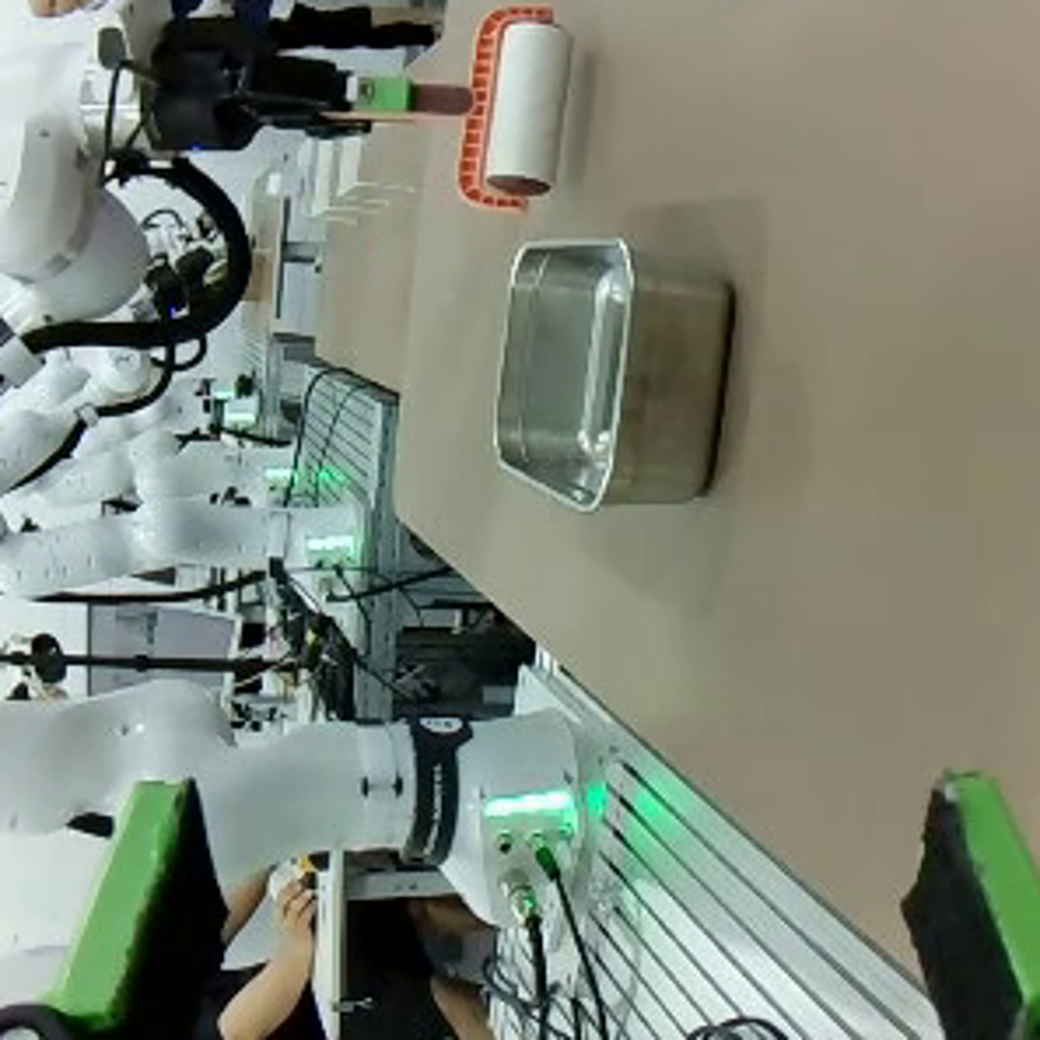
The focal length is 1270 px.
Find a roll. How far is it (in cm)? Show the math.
Pixel: (537, 47)
Opposite edges: (516, 195), (538, 21)
Apparent size = √((538 - 516)² + (195 - 21)²) = 175 px
Physical size ≈ 11.1 cm
Depth = focal length × physical size / apparent size = 1270 × 11.1 / 175 = 80.6 cm
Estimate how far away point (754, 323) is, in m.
0.562
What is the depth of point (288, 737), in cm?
101.9
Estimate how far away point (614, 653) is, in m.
0.685
